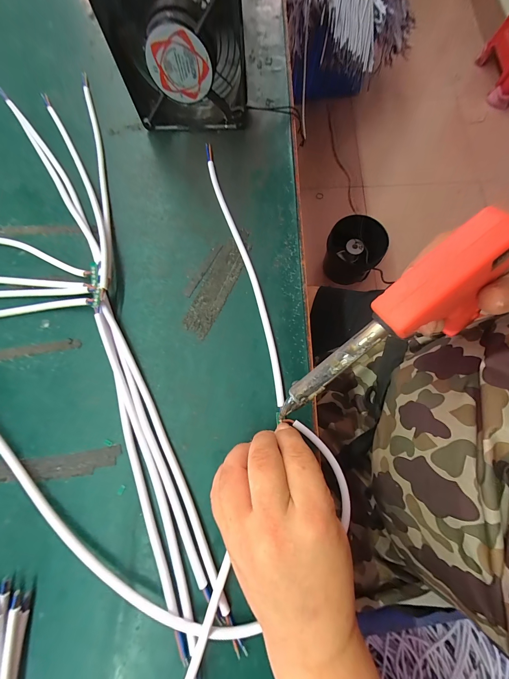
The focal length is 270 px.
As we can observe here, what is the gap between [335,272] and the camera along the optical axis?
103.6 cm

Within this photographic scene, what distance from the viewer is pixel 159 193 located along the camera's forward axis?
11.78 inches

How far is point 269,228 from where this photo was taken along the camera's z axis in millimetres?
283

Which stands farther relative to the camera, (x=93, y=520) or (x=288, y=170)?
(x=288, y=170)

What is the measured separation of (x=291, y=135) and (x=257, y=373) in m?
0.275

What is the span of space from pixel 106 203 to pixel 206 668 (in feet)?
1.358

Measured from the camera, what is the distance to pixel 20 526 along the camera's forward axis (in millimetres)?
221

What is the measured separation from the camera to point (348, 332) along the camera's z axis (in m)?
0.395

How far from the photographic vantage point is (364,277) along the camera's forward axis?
1.022 metres

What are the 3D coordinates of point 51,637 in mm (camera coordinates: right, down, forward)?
(-151, 222, 201)

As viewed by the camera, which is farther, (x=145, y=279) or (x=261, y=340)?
(x=145, y=279)

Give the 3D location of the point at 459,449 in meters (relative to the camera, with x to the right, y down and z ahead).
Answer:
(0.165, 0.089, 0.218)

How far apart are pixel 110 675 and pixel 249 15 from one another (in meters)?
0.704

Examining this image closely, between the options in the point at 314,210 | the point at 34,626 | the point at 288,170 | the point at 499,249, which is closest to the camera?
the point at 499,249

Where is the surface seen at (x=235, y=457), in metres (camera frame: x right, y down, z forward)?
(-0.014, 0.085, 0.195)

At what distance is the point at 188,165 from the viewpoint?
0.308 metres

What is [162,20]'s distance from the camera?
0.770 ft

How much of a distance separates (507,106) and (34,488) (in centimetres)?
202.3

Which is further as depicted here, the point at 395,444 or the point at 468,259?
the point at 395,444

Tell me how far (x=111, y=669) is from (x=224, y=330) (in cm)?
26.7

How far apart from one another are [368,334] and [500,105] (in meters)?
1.784

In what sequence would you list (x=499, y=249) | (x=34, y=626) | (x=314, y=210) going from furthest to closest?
(x=314, y=210)
(x=34, y=626)
(x=499, y=249)

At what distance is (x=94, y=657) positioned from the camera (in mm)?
198
